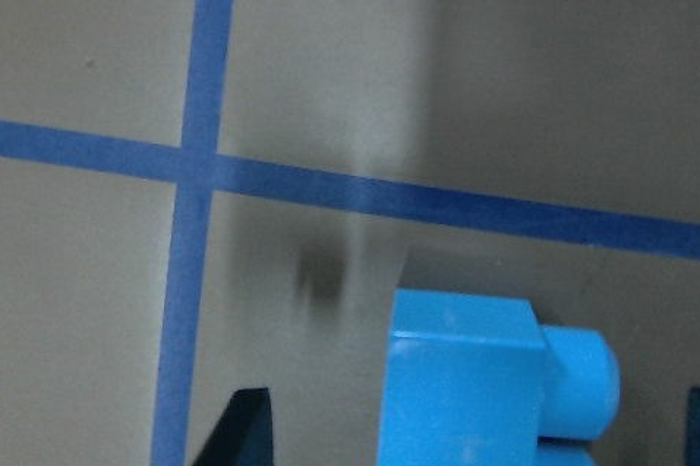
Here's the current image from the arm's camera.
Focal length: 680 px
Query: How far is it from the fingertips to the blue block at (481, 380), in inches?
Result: 0.2 inches
